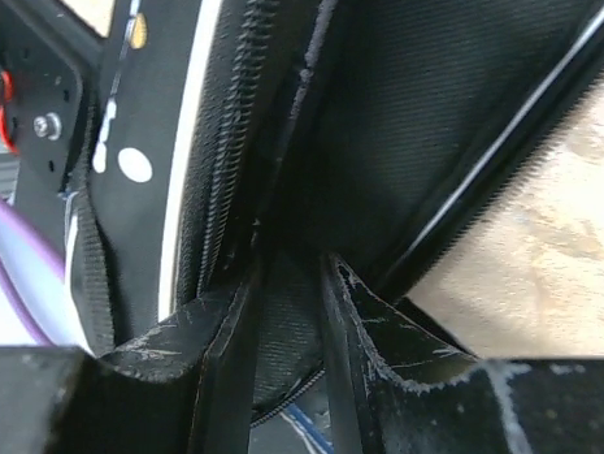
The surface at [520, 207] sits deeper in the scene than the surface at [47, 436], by 0.097 metres.
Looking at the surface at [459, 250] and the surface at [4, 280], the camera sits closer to the surface at [459, 250].
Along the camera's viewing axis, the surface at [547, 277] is 0.131 metres out.
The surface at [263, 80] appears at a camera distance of 0.111 metres.
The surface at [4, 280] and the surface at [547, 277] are 0.312 metres apart.
